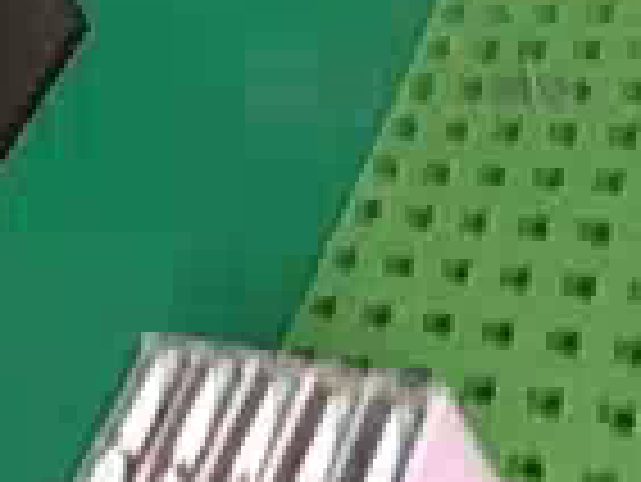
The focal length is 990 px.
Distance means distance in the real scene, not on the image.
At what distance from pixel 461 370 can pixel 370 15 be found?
13.39 inches

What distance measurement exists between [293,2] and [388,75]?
6.91 inches

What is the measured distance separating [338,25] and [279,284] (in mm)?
230

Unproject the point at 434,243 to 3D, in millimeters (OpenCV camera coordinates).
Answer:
(92, 1, 819)

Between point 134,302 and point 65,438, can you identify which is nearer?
point 65,438

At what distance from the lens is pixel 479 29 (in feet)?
3.138

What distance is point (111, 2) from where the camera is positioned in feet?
1.984

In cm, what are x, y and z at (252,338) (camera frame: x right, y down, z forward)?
(-5.5, 7.7, 77.9)

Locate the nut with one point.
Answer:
[2, 29]

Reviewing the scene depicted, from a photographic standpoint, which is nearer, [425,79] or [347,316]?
[347,316]

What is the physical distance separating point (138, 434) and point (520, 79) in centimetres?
48.8

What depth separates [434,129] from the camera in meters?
0.898

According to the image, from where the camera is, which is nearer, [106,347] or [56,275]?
[56,275]

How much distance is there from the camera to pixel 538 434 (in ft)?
2.259

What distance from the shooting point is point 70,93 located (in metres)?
0.586

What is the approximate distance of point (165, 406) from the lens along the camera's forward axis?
0.619m

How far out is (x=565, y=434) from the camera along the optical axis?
681 millimetres

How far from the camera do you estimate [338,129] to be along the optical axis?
2.813 ft
